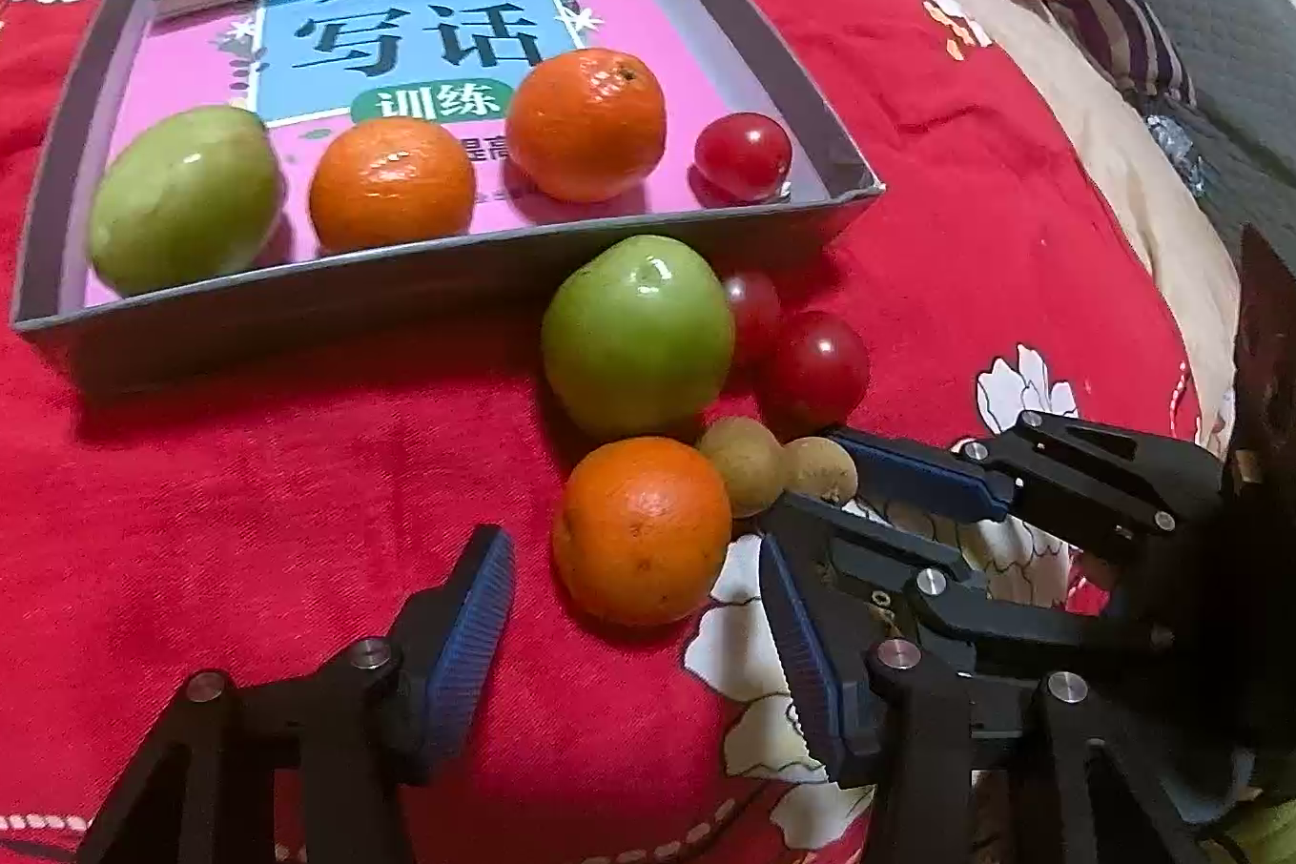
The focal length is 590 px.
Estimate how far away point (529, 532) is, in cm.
12.5
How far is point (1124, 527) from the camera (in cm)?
11.7
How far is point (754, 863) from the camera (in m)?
0.117
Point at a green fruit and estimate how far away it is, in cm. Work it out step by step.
Position in the image: (637, 335)
Endpoints: (549, 382), (723, 295)
Span in the image = sqrt((723 - 549)**2 + (382 - 295)**2) = 195 px
Real span ~ 4.0 cm
Distance = focal length * real span / span in the image = 590 * 4.0 / 195 = 12.1 cm
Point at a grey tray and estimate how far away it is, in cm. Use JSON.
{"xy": [144, 339], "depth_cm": 8.5}
